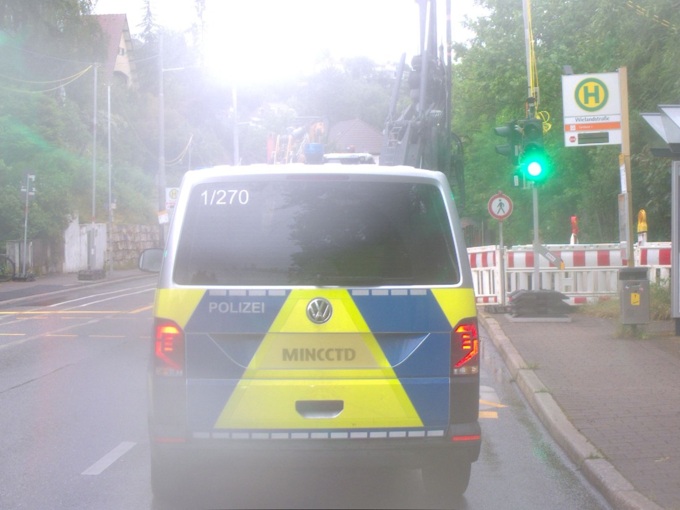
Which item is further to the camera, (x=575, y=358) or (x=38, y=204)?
(x=38, y=204)

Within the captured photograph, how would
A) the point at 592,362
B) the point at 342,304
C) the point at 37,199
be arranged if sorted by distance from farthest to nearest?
the point at 37,199 > the point at 592,362 > the point at 342,304

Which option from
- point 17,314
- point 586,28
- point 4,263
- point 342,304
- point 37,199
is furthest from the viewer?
point 37,199

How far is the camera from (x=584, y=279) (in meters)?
23.5

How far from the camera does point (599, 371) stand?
14.8 meters

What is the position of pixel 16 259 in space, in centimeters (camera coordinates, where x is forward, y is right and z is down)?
(3990, -888, 13)

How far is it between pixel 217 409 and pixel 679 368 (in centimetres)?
836

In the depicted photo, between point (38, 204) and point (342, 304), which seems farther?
point (38, 204)

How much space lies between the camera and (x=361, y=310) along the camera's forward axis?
7577mm

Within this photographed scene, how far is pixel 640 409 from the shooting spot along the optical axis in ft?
38.9

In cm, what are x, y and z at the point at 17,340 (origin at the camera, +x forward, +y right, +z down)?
(1934, -430, 113)

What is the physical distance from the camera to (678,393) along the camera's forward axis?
12.8m

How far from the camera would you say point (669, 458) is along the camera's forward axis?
9.54m

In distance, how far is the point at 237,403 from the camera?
7.58m

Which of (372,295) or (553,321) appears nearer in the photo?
(372,295)

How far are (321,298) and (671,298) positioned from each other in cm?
1520

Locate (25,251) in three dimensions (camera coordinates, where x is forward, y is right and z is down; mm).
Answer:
(40101, -8679, -98)

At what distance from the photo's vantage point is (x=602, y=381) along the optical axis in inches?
550

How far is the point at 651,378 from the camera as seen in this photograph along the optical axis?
1402 cm

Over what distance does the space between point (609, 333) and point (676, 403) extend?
273 inches

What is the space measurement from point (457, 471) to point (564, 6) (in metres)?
28.3

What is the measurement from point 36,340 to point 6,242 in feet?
70.8

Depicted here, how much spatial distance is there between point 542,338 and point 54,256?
87.0 ft
